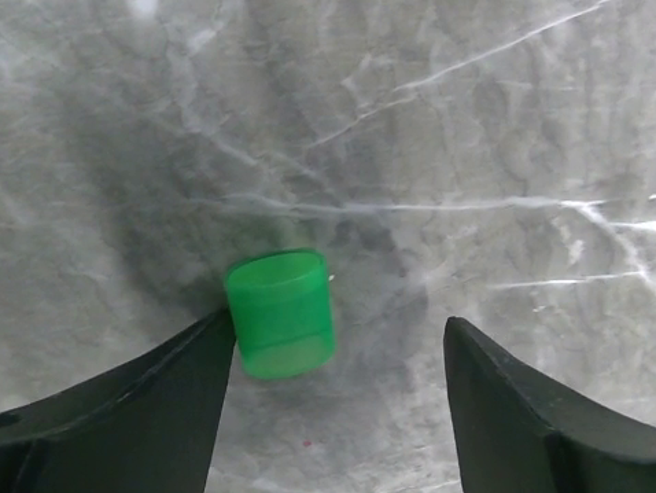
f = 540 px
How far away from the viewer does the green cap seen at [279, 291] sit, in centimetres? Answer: 13.7 cm.
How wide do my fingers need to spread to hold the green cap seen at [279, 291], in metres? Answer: 0.026 m.
